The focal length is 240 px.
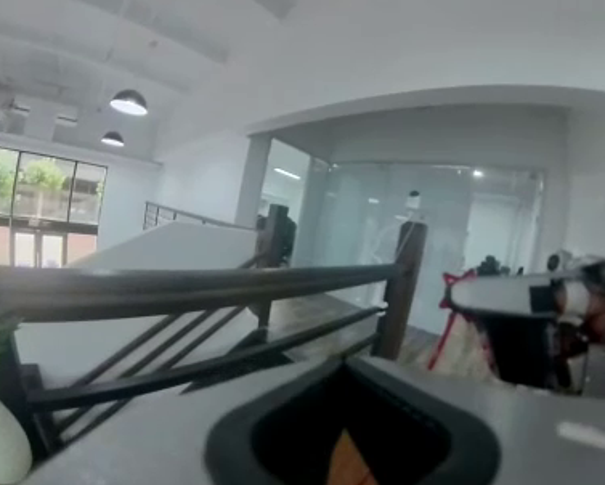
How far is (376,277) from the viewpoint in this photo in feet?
3.689

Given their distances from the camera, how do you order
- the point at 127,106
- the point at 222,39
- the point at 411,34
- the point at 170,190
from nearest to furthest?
the point at 411,34, the point at 127,106, the point at 222,39, the point at 170,190

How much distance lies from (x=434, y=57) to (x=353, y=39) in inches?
34.52

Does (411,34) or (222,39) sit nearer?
(411,34)

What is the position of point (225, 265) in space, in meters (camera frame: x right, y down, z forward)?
(-0.740, 0.223, 2.295)

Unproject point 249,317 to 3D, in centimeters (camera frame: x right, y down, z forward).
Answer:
(-56.1, 77.9, 247.9)

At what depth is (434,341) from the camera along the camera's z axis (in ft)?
9.282

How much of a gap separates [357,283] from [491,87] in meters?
1.462

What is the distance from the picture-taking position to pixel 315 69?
2.083 m

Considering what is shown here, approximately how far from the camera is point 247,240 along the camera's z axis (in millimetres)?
2470

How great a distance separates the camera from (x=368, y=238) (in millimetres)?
4033

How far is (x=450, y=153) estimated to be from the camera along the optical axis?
300.2 centimetres

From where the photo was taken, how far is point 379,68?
62.70 inches

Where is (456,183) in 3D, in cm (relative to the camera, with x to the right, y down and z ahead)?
(222.7, -85.9, 303.3)

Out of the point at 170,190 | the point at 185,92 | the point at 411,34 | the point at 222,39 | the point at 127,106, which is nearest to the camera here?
the point at 411,34

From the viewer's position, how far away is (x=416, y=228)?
145.9cm

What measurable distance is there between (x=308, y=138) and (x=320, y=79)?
1.956m

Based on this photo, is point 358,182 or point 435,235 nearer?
point 435,235

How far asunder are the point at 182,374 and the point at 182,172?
546.1 centimetres

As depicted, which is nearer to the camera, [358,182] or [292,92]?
[292,92]

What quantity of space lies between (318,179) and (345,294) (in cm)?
224.3

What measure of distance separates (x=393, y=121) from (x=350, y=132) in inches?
34.30

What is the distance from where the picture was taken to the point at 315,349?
90.70 inches
